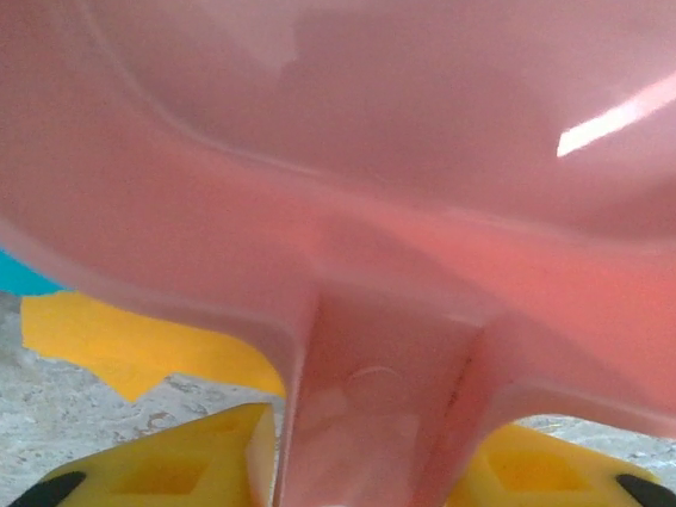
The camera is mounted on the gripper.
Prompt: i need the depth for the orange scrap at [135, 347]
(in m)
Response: It's about 0.112 m away.

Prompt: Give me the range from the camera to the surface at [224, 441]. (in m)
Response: 0.070 m from the camera.

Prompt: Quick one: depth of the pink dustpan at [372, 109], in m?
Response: It's roughly 0.073 m from the lens.

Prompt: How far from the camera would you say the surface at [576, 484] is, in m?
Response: About 0.063 m.

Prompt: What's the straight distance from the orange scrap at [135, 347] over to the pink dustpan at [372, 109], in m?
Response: Looks like 0.081 m.

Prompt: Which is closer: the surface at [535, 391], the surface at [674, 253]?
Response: Going with the surface at [535, 391].

